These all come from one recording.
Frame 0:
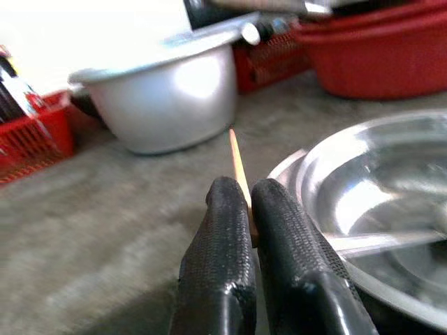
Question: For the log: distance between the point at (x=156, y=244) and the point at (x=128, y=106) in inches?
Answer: 7.1

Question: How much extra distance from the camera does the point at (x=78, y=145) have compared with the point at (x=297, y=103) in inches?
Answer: 3.5

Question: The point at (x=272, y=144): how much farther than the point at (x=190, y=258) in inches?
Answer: 10.2

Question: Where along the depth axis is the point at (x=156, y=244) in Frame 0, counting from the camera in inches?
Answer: 8.7

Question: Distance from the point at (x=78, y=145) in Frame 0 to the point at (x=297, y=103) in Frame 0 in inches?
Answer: 15.3

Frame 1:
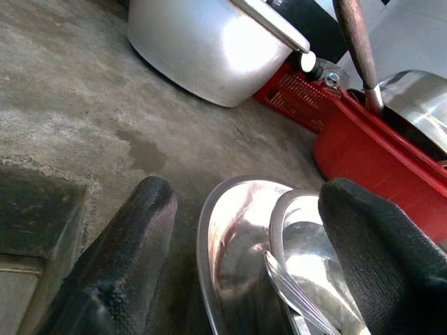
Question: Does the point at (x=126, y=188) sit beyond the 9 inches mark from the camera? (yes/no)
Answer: No

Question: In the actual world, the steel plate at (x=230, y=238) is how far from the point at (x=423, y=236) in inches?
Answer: 3.7

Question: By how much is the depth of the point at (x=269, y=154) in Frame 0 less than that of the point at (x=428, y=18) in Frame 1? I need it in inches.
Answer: 12.9

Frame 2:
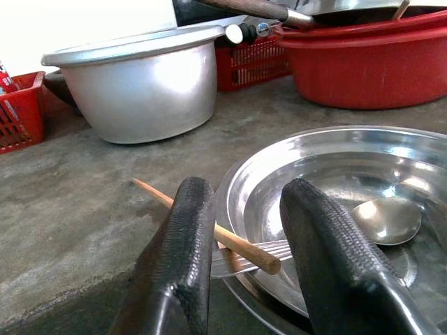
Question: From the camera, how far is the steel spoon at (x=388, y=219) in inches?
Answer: 6.7

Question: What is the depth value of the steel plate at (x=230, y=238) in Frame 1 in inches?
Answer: 5.7

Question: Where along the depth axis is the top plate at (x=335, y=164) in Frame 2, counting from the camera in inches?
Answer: 7.8

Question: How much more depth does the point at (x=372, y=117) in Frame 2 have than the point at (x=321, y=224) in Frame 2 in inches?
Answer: 10.5

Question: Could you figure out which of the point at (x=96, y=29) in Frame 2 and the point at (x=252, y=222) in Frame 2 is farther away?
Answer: point at (x=96, y=29) in Frame 2

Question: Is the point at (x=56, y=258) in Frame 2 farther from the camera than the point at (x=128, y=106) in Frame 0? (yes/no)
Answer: No

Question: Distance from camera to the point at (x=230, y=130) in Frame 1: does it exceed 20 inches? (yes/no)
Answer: No

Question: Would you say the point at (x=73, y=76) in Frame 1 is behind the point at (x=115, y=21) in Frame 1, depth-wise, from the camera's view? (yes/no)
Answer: No

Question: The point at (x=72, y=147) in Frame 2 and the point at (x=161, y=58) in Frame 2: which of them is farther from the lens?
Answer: point at (x=72, y=147) in Frame 2

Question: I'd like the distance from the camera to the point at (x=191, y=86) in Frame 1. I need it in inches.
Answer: 12.6

